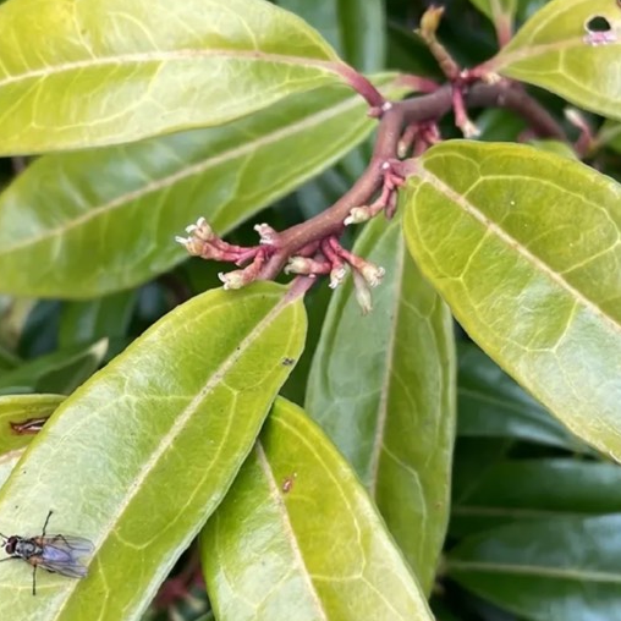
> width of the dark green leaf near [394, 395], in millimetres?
I'd say 15 millimetres.
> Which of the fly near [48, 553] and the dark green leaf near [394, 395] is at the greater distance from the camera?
the dark green leaf
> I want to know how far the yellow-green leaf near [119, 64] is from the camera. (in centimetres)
About 13.1 centimetres from the camera.
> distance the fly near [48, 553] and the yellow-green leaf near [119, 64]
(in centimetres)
Around 4.9 centimetres.
